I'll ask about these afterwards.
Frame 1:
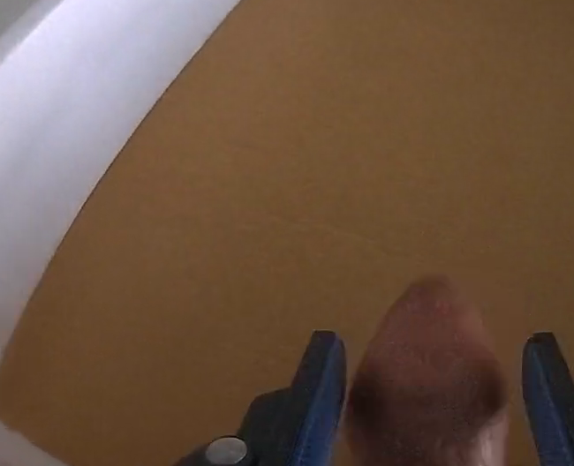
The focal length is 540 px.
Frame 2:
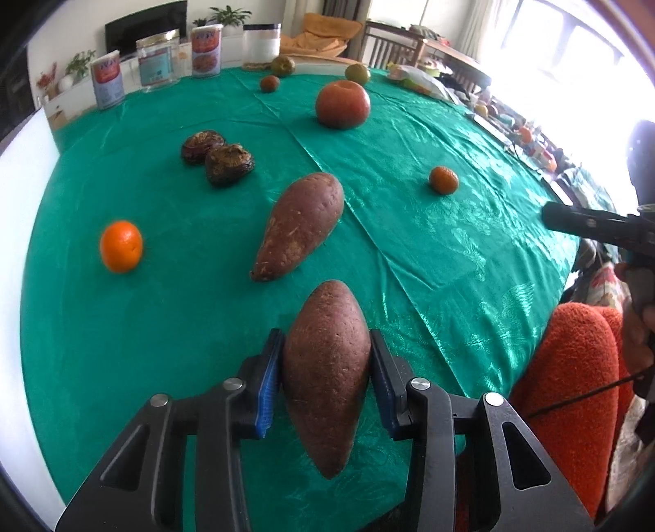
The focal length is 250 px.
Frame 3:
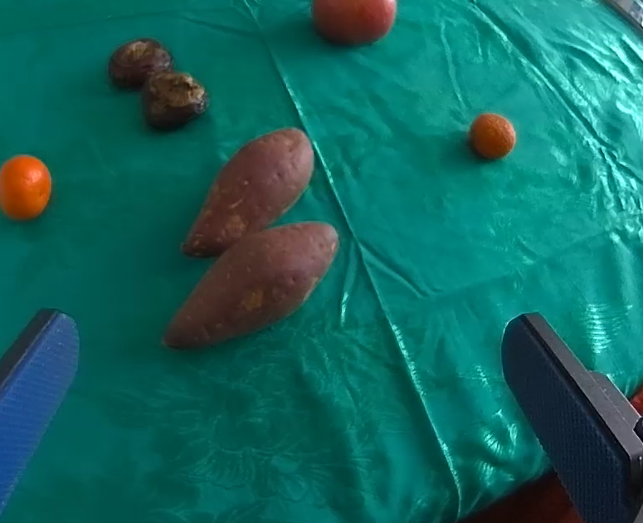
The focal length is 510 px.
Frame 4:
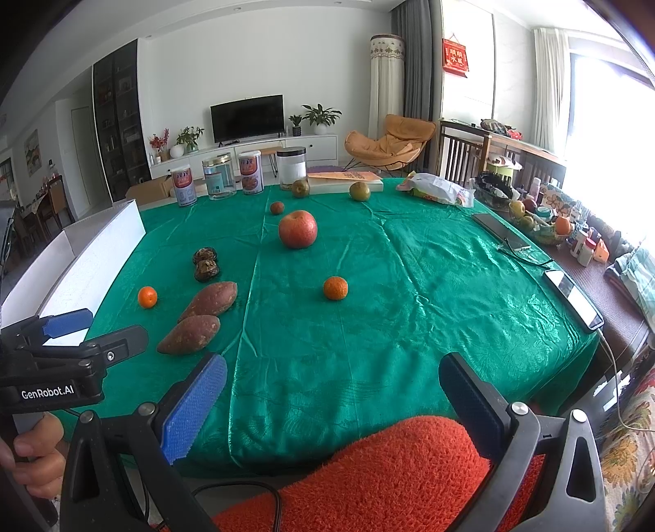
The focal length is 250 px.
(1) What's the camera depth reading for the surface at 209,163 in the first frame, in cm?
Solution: 25.6 centimeters
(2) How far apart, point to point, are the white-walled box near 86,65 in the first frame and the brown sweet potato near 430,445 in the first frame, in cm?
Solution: 20.6 centimeters
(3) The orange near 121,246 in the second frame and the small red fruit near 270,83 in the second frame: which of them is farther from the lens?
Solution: the small red fruit
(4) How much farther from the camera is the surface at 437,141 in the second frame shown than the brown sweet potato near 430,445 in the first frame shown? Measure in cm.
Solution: 22.4 centimeters
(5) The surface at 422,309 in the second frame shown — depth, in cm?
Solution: 15.8 centimeters
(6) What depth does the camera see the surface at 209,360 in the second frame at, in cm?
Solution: 11.9 centimeters
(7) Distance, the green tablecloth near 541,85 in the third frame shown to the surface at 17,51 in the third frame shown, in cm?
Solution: 43.3 centimeters
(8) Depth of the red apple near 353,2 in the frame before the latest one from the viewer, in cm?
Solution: 33.7 centimeters
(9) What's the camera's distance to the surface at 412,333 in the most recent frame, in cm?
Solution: 28.6 centimeters
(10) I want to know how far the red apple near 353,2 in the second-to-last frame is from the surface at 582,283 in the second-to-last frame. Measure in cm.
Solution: 24.9 centimeters
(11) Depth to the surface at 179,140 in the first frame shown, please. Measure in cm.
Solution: 26.4 centimeters
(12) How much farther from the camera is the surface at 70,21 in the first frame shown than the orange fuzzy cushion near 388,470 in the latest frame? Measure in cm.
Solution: 7.2 centimeters
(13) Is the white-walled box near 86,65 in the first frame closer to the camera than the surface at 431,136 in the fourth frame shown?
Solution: yes
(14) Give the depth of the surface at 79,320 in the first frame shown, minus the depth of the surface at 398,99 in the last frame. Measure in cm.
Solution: -200.8 centimeters
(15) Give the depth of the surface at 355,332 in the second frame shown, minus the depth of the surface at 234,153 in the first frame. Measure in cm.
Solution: -15.6 centimeters
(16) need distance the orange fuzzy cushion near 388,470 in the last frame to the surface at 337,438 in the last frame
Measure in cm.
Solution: 7.3 centimeters
